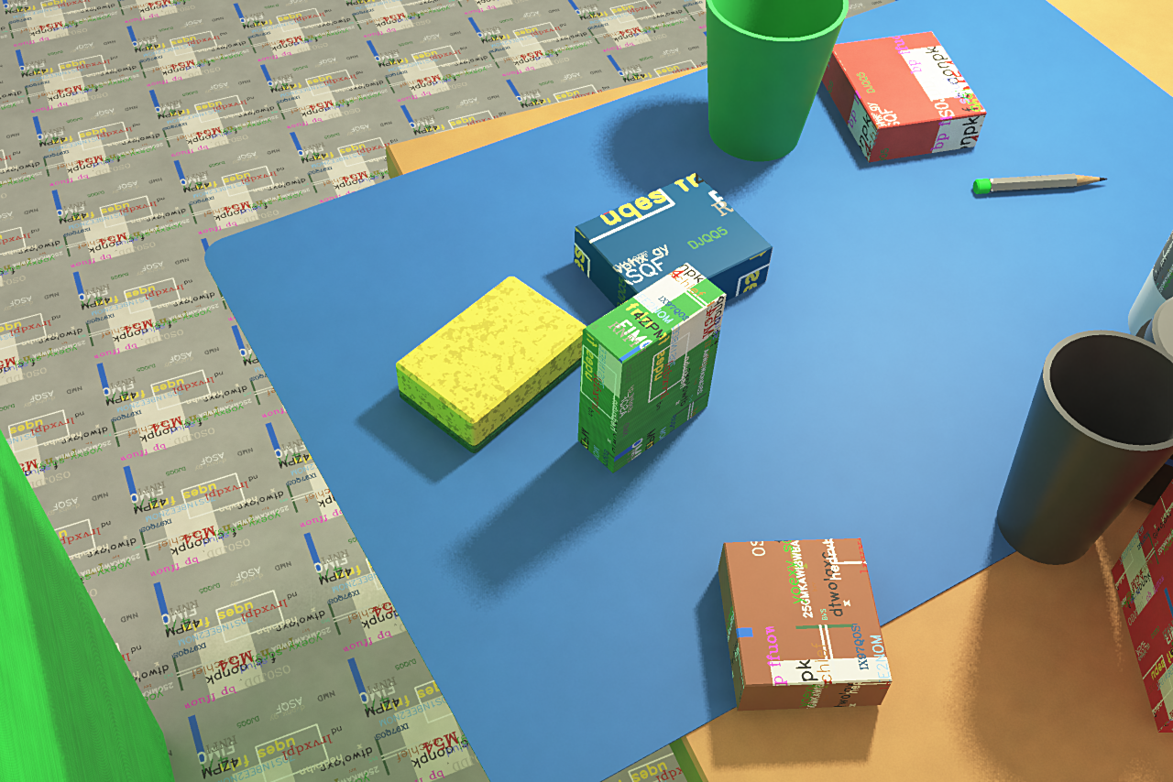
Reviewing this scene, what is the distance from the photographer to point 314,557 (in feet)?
4.737

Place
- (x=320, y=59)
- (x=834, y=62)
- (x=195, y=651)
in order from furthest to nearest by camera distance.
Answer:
(x=320, y=59) → (x=195, y=651) → (x=834, y=62)

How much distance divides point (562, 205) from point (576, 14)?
136.1 cm

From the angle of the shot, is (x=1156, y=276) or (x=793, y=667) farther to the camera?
(x=1156, y=276)

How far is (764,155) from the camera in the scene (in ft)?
2.761

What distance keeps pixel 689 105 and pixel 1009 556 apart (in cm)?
38.0

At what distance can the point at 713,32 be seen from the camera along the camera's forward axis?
30.88 inches

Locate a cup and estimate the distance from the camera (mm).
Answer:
(1079, 464), 588 mm

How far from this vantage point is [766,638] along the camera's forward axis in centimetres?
60.1

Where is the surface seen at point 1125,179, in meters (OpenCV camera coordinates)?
(0.352, -0.138, 0.848)

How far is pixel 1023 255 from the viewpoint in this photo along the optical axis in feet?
2.627

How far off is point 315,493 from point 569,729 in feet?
3.115

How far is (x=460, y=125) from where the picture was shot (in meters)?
1.906

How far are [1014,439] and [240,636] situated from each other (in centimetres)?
93.0

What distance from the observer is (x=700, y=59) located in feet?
6.632

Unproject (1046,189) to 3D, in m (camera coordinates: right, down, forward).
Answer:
(0.296, -0.130, 0.836)

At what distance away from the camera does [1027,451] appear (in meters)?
0.619

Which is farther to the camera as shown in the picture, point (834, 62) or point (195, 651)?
point (195, 651)
